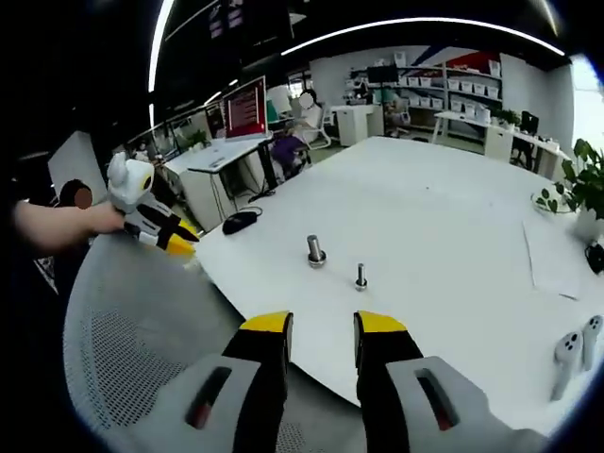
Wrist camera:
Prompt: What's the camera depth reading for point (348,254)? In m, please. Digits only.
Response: 0.401

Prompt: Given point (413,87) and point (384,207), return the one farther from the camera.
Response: point (413,87)

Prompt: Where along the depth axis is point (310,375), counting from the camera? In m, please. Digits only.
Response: 0.220

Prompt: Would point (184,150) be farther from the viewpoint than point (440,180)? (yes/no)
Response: Yes.

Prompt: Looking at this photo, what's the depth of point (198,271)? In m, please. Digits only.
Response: 0.443

